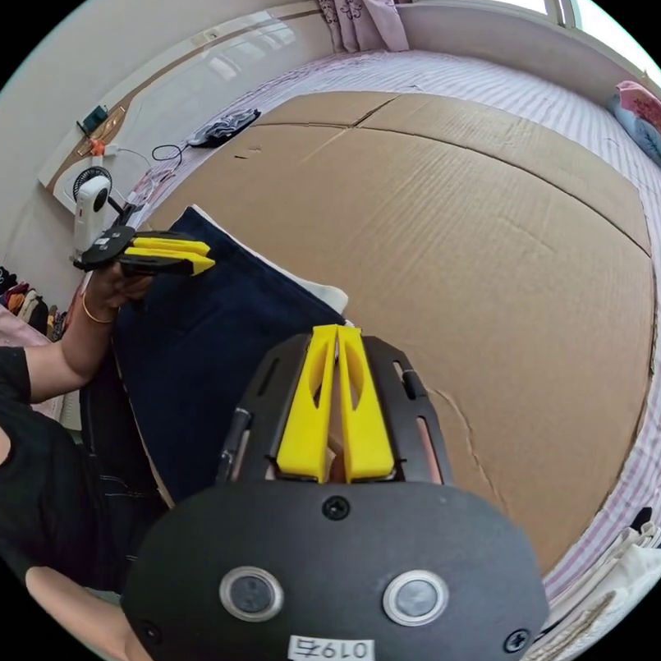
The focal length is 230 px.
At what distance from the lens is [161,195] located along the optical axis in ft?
2.798

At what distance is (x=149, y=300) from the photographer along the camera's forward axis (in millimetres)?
483

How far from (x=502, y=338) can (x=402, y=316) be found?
0.452 ft

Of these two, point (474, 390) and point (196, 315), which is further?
point (196, 315)

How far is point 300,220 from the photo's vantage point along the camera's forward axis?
16.93 inches

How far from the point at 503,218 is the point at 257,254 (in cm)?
46.0

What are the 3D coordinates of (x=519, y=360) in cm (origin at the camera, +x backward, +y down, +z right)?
(-23.6, 3.8, 24.1)

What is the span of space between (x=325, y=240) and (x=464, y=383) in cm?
31.5

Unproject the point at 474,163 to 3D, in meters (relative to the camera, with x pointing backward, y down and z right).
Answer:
(-0.362, -0.357, 0.308)

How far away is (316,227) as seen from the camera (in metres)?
0.408

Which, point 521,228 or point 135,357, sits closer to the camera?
point 521,228

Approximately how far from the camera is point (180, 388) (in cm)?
35.5

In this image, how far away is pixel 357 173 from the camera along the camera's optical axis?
43.9 cm

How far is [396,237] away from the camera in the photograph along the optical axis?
0.350 m

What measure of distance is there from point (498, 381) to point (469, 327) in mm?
79

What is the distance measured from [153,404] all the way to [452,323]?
551mm

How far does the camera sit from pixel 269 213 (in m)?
0.471

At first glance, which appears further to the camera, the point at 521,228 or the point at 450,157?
the point at 450,157

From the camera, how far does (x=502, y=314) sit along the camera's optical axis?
0.856ft

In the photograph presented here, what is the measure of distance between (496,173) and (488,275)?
27.5 centimetres

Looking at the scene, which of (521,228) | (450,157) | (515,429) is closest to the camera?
(515,429)

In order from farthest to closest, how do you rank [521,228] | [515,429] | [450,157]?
1. [450,157]
2. [521,228]
3. [515,429]

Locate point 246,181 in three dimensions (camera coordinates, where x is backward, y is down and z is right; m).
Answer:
(-0.572, -0.435, -0.247)
